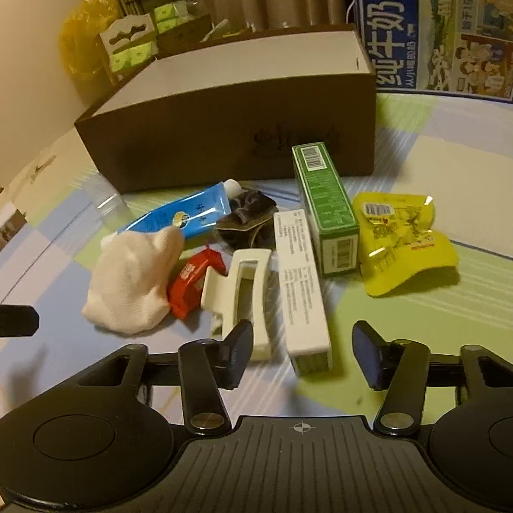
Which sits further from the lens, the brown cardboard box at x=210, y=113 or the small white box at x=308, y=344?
brown cardboard box
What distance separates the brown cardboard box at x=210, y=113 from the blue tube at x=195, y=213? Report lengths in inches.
3.9
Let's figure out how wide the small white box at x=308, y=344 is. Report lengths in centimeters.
2.6
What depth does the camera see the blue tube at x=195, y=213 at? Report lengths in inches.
11.9
